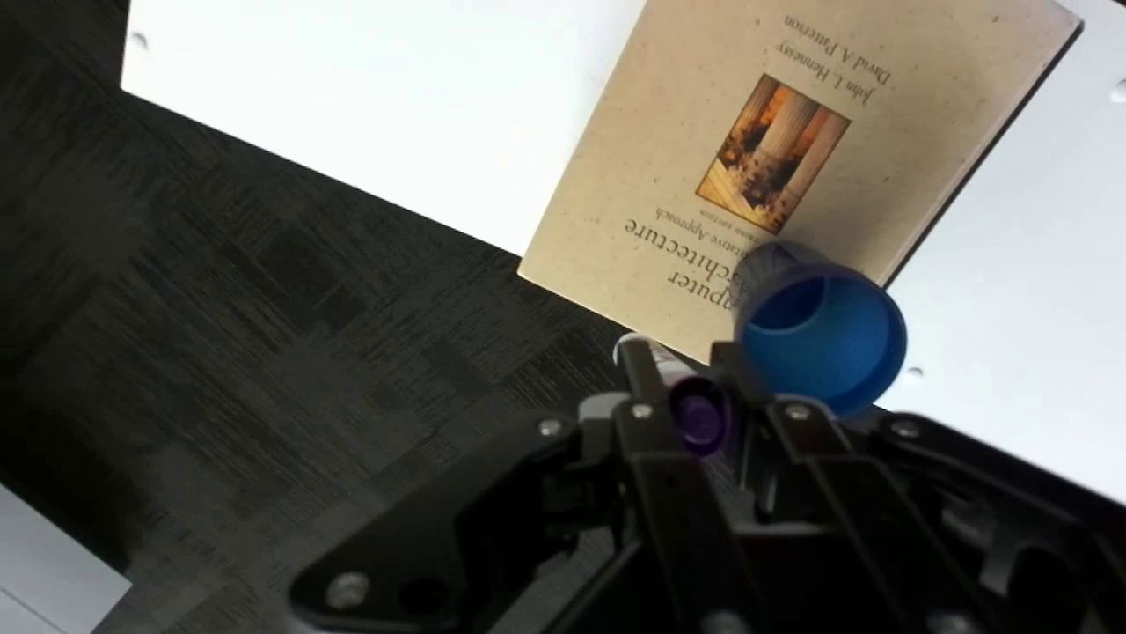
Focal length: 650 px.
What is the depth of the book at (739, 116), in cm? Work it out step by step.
Physical size: about 18.8 cm
Opposite edges: (620, 57), (937, 213)
Size in the image = sqrt((937 - 620)^2 + (213 - 57)^2) = 353 px
Depth = focal length * physical size / size in the image = 650 * 18.8 / 353 = 34.6 cm
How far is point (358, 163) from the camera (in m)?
0.45
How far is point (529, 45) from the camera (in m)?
0.41
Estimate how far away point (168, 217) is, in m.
1.14
